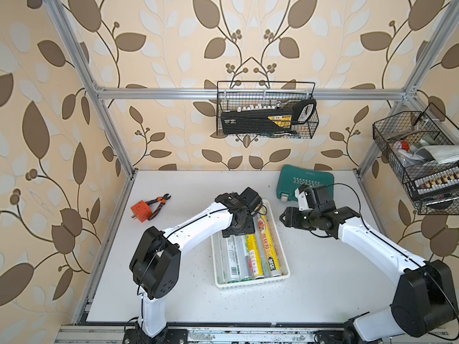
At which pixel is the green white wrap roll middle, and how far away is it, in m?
(221, 264), 0.872 m
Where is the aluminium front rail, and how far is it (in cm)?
(69, 343), 76.3 cm
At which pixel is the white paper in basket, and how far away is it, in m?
(442, 154), 0.645 m
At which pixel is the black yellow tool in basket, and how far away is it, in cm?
(281, 117), 82.3 cm
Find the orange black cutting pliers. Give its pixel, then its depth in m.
(162, 200), 1.102 m
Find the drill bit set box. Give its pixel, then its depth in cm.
(453, 178), 66.8 cm
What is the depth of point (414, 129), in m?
0.750
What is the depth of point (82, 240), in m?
0.895
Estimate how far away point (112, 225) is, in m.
1.088
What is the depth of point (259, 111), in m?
0.836
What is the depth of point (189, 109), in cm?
100.4
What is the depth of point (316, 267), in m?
0.914
